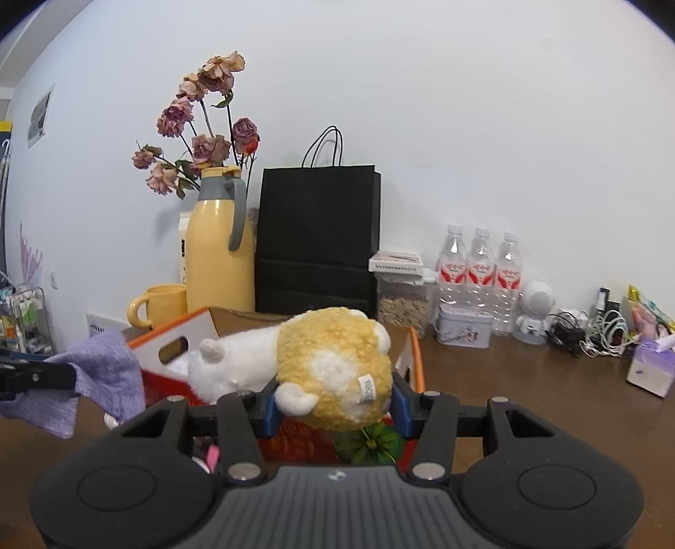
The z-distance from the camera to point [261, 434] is 9.2 cm.
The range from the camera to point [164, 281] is 89.1 cm.
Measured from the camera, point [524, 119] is 53.4 cm away.
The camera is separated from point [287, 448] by 25.2 cm.
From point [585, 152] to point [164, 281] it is 123.9 cm.
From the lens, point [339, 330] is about 13.0 cm away.
